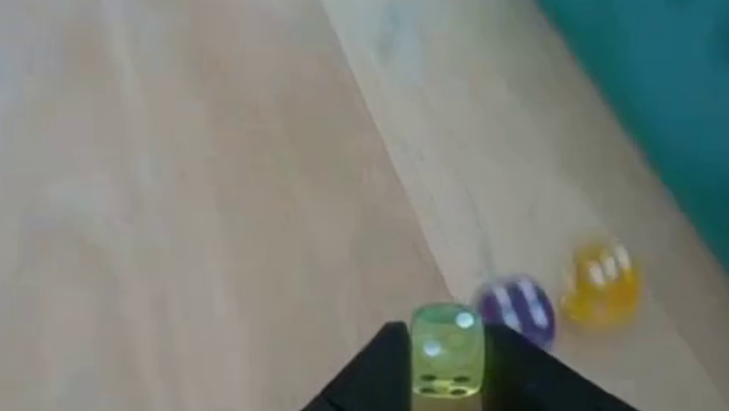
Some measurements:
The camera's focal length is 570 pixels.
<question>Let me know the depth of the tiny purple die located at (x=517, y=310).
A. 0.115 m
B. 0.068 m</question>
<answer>A</answer>
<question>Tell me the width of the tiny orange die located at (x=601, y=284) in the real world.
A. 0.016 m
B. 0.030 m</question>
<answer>A</answer>
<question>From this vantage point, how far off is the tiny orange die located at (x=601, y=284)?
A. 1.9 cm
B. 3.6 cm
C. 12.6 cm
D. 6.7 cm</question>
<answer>C</answer>
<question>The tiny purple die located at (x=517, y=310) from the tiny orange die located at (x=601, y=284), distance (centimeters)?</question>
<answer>2.4 cm</answer>
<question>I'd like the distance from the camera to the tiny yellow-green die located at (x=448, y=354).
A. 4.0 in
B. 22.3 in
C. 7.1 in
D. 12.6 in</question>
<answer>A</answer>
